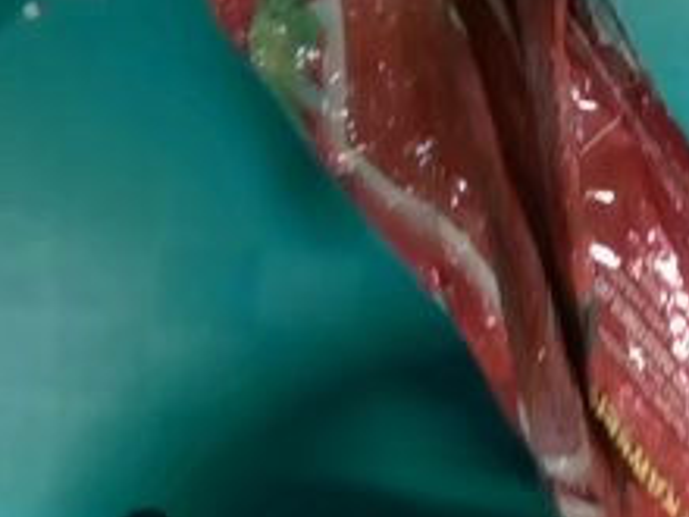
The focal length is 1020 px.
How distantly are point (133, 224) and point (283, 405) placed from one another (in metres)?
0.032

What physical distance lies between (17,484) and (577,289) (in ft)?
0.272

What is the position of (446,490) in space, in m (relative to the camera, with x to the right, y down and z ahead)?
(0.015, 0.033, 0.146)

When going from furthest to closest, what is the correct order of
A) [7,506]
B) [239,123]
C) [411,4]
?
[7,506] > [239,123] > [411,4]

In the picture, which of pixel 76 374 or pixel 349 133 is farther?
pixel 76 374

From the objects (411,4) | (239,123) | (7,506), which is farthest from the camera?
(7,506)

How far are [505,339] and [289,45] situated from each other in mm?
37

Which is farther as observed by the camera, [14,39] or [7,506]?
[7,506]

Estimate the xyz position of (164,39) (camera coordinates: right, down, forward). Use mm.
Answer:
(-20, -24, 113)

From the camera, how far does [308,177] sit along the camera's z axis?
122 mm

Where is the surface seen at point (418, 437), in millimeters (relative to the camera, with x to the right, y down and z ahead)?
(10, 24, 141)

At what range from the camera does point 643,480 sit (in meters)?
0.114

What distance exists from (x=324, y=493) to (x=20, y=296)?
0.049 meters

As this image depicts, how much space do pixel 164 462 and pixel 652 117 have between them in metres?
0.078

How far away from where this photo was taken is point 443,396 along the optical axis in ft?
0.453

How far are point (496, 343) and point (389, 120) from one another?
0.025 meters

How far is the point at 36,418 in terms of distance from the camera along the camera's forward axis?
0.136 m

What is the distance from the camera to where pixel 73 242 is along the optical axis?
0.408 ft

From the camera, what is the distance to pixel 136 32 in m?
0.113

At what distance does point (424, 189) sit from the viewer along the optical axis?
0.337 feet

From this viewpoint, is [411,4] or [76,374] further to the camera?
[76,374]

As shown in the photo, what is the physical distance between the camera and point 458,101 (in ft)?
0.322

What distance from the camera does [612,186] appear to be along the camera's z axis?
0.109 meters
